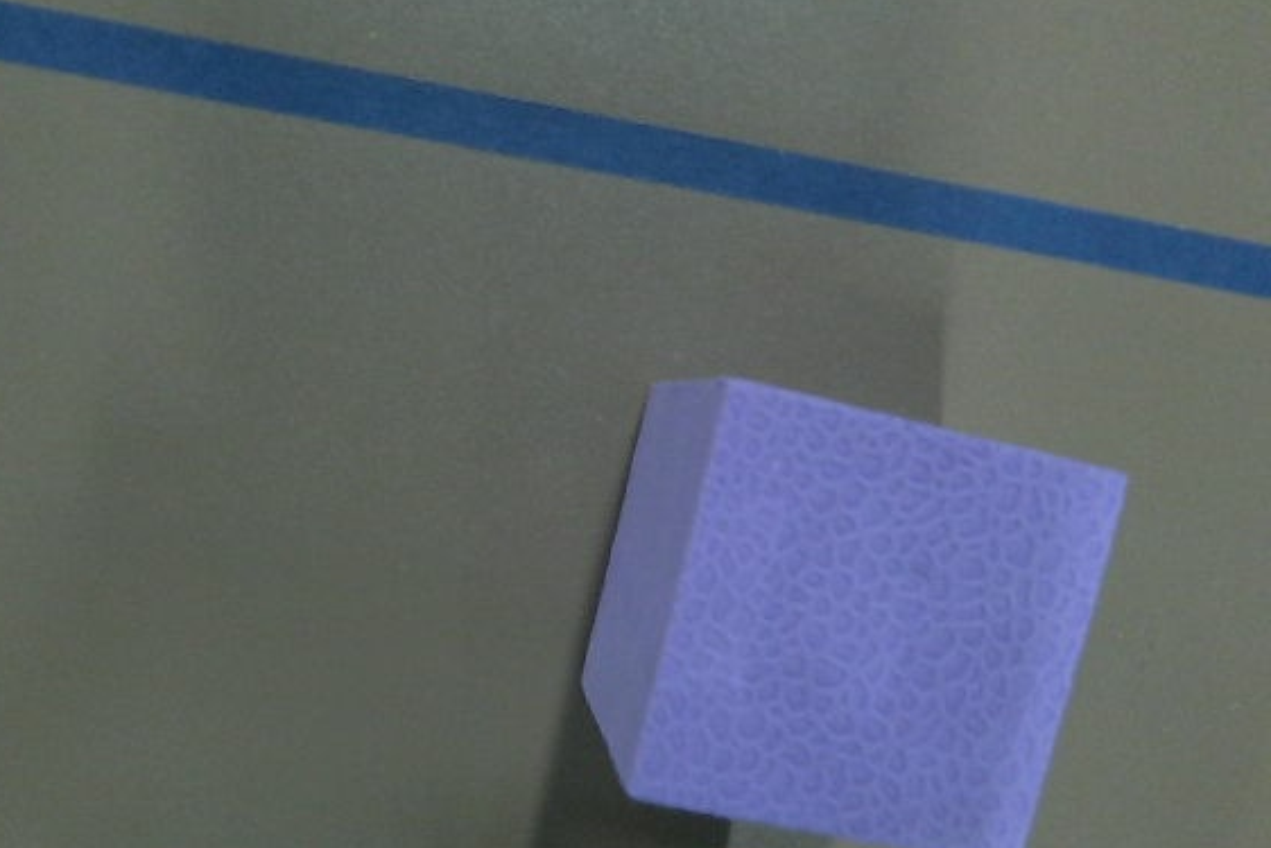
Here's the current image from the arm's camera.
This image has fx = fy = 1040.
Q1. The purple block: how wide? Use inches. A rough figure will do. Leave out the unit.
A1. 3

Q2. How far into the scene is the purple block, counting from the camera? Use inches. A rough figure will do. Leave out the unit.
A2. 6

